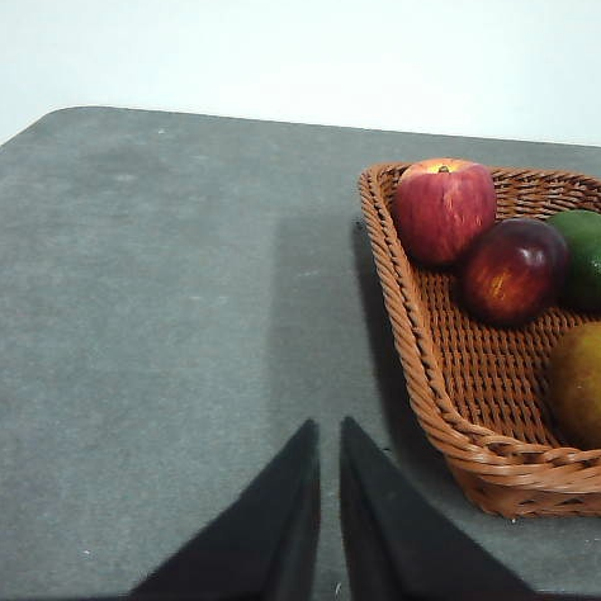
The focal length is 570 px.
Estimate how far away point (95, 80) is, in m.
0.666
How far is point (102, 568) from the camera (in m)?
0.211
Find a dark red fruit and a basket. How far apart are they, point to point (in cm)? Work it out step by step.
Dark red fruit: at (514, 268), depth ≈ 32.1 cm
Basket: at (424, 373), depth ≈ 22.7 cm
Difference across the image ≈ 8.0 cm
Depth difference = 32.1 - 22.7 = 9.4 cm
Straight-line distance = √(difference across the image² + depth difference²) = √(8.0² + 9.4²) = 12.3 cm
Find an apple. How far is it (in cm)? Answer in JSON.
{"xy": [444, 211], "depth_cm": 36.4}
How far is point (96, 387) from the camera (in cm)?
29.0
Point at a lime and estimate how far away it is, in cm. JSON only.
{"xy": [597, 255], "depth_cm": 34.3}
